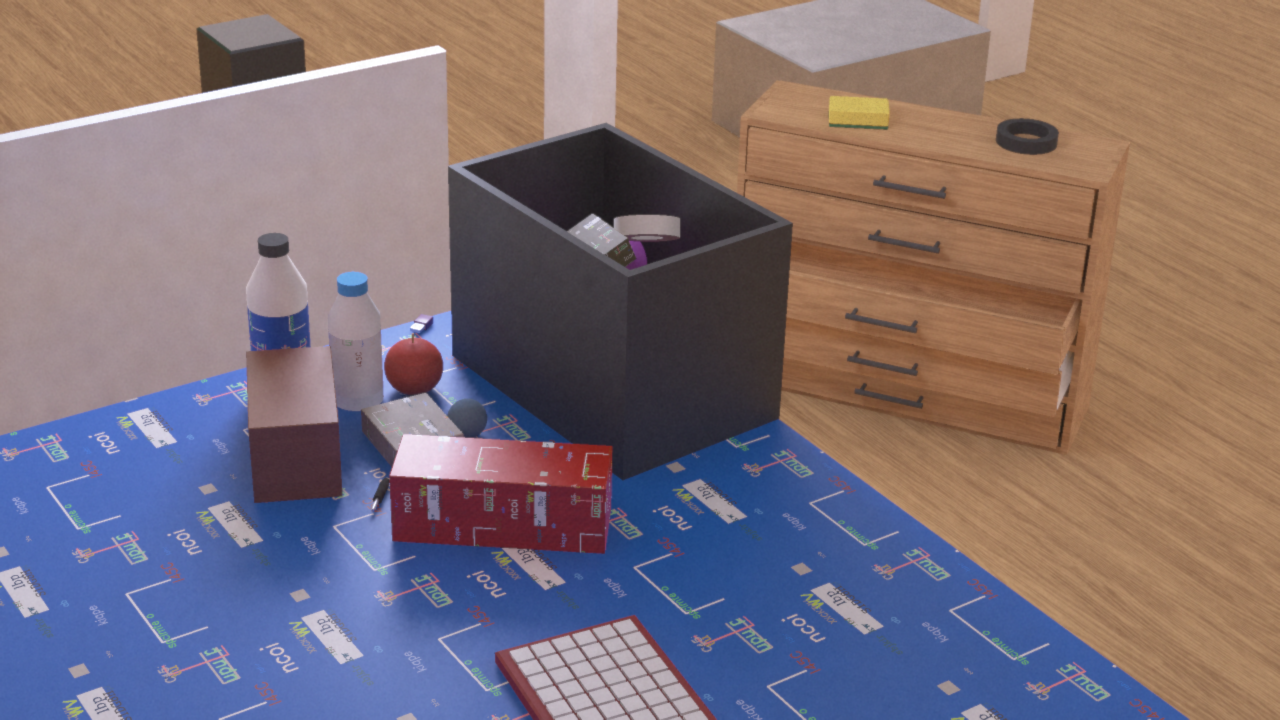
| the ball located at (468, 417) depth (from camera) (centimetres) | 199 |
| the ball located at (468, 417) ↔ the box located at (404, 420) distance (centimetres) | 6 |
| nearer the camera, the box located at (404, 420) or point (572, 661) | point (572, 661) |
| the bottle located at (356, 344) or point (1039, 224) nearer camera | bottle located at (356, 344) |
| nearest to cam (point (399, 188)|point (491, 298)) | point (491, 298) |
